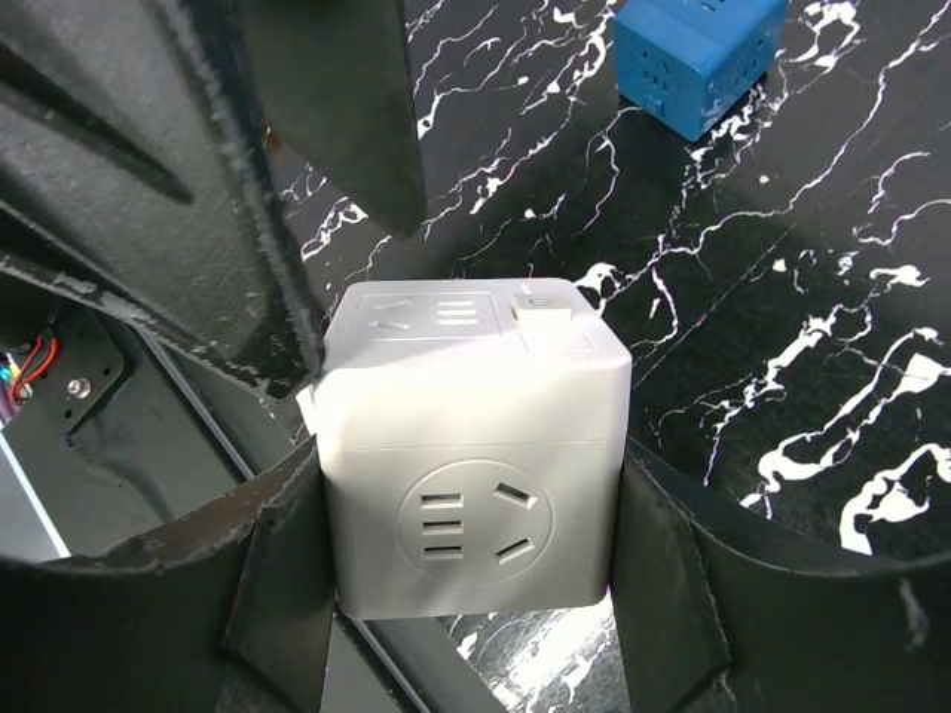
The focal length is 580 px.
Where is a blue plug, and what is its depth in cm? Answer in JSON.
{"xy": [699, 60], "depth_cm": 26.5}
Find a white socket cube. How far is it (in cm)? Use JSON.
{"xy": [468, 446], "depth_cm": 10.6}
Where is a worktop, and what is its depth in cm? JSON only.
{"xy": [832, 297], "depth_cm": 28.4}
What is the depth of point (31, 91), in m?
0.070
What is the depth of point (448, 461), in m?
0.107
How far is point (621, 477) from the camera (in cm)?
11.6
